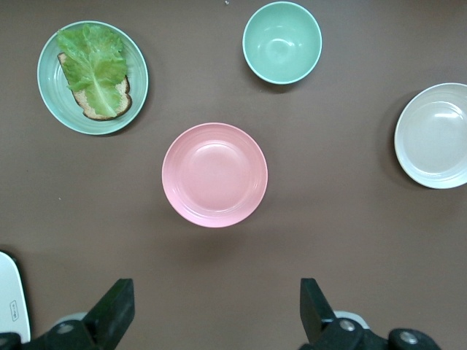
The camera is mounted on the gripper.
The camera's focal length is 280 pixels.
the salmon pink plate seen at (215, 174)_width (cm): 19.8
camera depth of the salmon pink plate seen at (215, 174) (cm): 55.0
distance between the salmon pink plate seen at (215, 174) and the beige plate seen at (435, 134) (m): 0.428
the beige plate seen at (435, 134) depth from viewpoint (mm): 534
